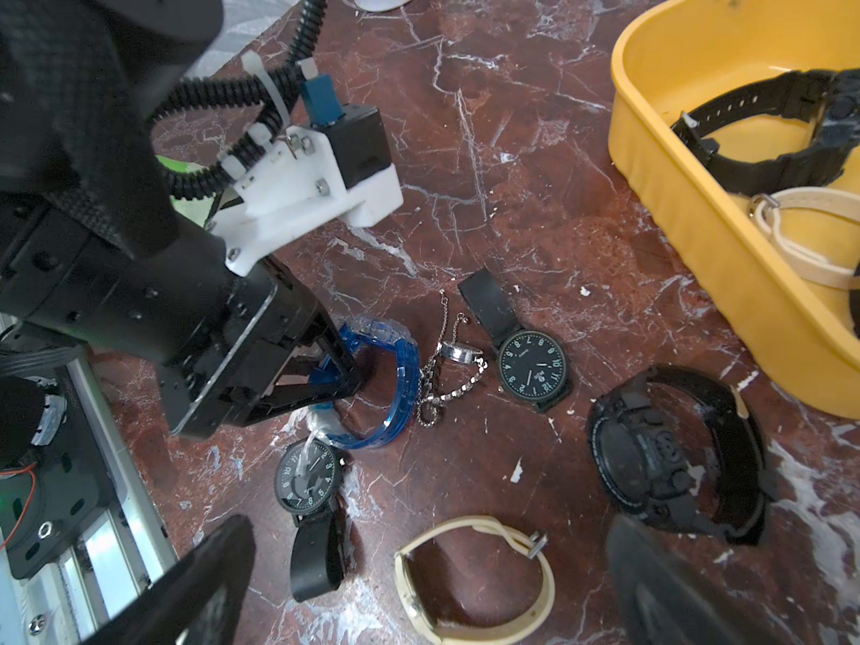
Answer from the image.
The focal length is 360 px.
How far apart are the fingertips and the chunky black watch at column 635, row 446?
105 millimetres
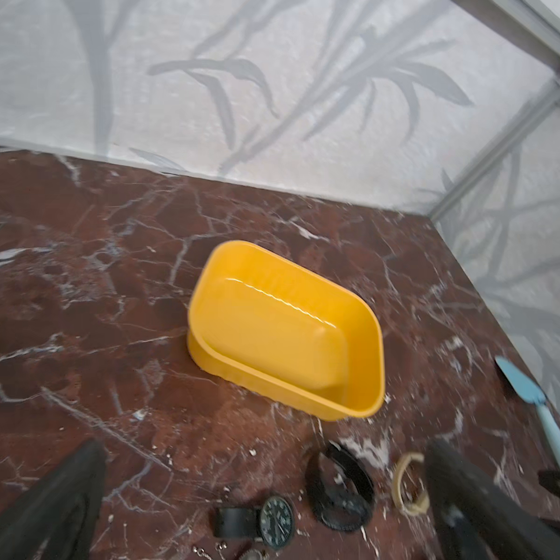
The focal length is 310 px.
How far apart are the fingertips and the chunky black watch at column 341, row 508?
267 millimetres
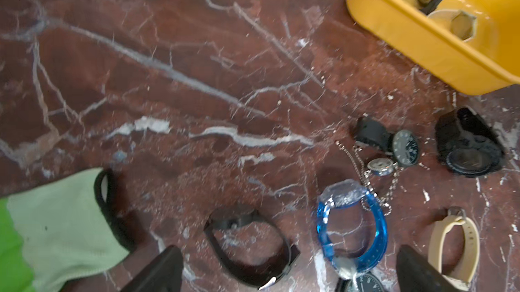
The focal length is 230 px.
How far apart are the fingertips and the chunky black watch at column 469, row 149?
234 millimetres
